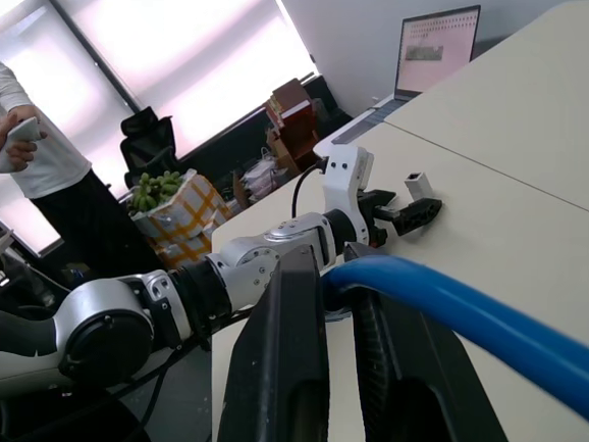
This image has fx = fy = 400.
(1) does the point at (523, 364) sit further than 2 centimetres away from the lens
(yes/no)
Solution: yes
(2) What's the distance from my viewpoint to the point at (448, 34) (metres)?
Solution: 1.049 metres
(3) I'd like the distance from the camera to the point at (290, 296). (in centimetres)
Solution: 7.3 centimetres
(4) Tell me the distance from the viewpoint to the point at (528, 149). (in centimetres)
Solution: 44.8 centimetres
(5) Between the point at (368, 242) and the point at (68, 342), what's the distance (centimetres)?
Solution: 27.7 centimetres
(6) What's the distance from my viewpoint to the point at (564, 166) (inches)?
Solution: 15.6 inches
